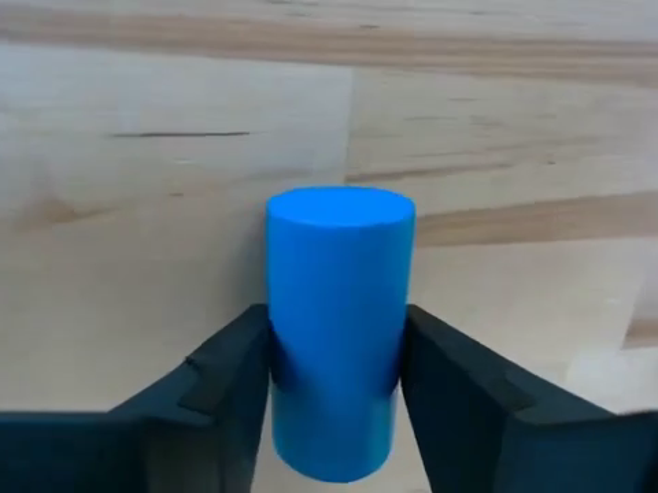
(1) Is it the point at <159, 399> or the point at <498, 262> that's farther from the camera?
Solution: point at <498, 262>
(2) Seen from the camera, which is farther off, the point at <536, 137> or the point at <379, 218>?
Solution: point at <536, 137>
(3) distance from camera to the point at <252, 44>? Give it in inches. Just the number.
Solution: 3.5
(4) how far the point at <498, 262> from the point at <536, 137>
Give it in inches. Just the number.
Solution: 1.4
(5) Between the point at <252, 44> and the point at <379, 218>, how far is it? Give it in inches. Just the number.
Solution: 1.7
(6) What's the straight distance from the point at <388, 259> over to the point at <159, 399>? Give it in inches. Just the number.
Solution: 1.9
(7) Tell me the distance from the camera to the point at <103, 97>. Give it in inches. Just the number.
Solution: 3.3
